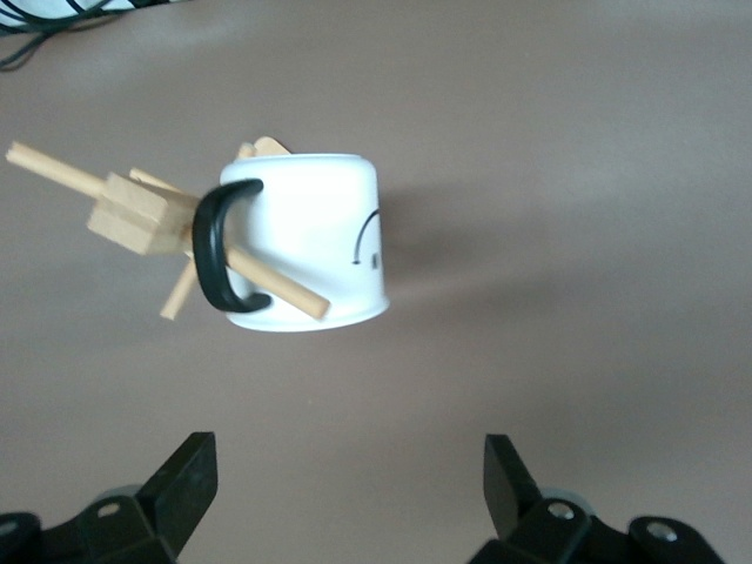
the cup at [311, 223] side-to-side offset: Left: 2.3 centimeters
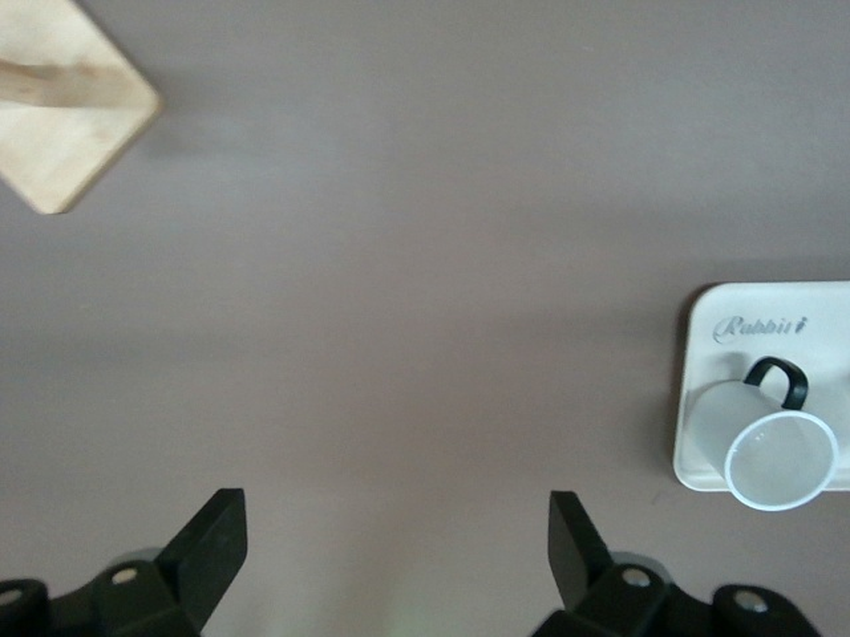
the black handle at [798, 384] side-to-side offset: Right: 32.6 centimeters
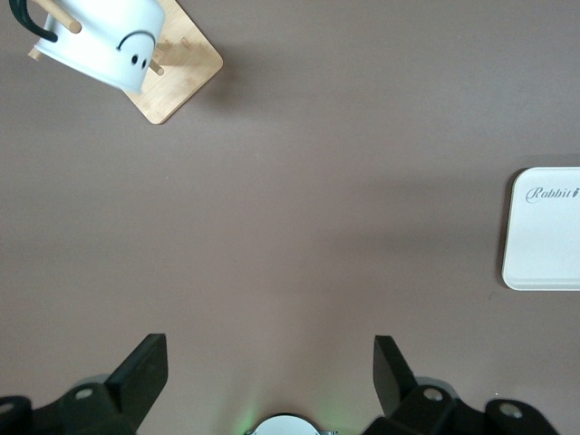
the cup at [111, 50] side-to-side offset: Left: 14.9 centimeters
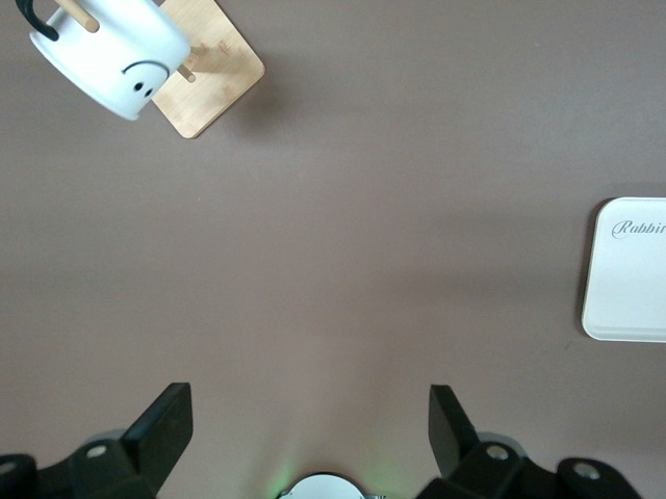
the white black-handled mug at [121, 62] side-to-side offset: Left: 15.6 centimeters
